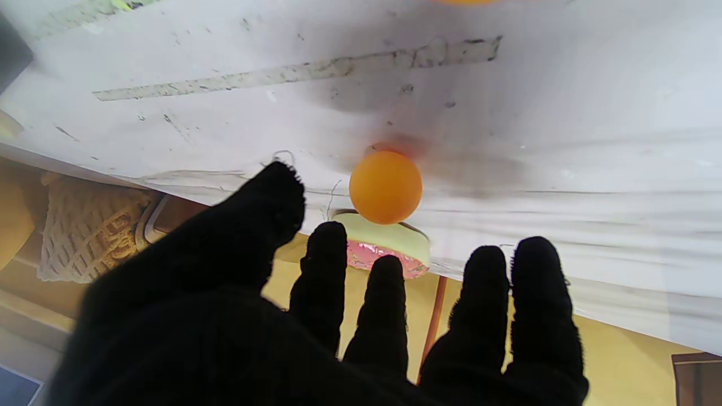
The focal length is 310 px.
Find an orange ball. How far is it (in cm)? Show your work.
Pixel: (384, 185)
Edge pixels: (349, 187), (422, 187)
Apparent span = 422 − 349 = 73 px
Actual span ≈ 3.9 cm
Distance from the camera = focal length × actual span ÷ apparent span = 310 × 3.9 ÷ 73 = 16.6 cm
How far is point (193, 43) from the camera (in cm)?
13.9
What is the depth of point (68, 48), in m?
0.170
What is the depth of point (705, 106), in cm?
9.7
